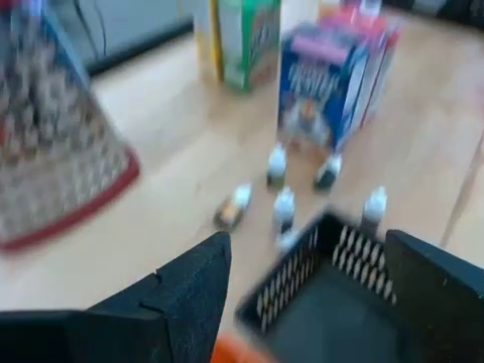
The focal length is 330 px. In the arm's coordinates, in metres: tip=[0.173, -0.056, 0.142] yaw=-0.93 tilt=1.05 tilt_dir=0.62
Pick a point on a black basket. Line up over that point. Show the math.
Black basket: pixel (319, 314)
Where the gripper would land: (286, 356)
Offset right in the picture ~ 0.026 m
Offset up in the picture ~ 0.029 m
Picture right, in the arm's axes = (cos(yaw), sin(yaw)) = (cos(-0.93), sin(-0.93)) = (0.598, -0.802)
Picture up, in the arm's axes = (-sin(yaw), cos(yaw)) = (0.802, 0.598)
Move = offset right * picture right + offset up * picture up = 0.026 * (0.598, -0.802) + 0.029 * (0.802, 0.598) = (0.039, -0.004) m
Target = tip + move = (0.173, -0.056) + (0.039, -0.004) = (0.212, -0.060) m
Distance to move = sqrt(0.039**2 + (-0.004)**2) = 0.039 m
Lined up before moving (within 0.02 m)? 0.039 >= 0.02, so no
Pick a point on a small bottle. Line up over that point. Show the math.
Small bottle: pixel (375, 207)
Where the gripper would land: (286, 356)
Offset right in the picture ~ 0.082 m
Offset up in the picture ~ 0.117 m
Picture right, in the arm's axes = (cos(yaw), sin(yaw)) = (cos(-0.93), sin(-0.93)) = (0.598, -0.802)
Picture up, in the arm's axes = (-sin(yaw), cos(yaw)) = (0.802, 0.598)
Move = offset right * picture right + offset up * picture up = 0.082 * (0.598, -0.802) + 0.117 * (0.802, 0.598) = (0.143, 0.004) m
Target = tip + move = (0.173, -0.056) + (0.143, 0.004) = (0.316, -0.052) m
Distance to move = sqrt(0.143**2 + 0.004**2) = 0.143 m
Lined up before moving (within 0.02 m)? 0.143 >= 0.02, so no
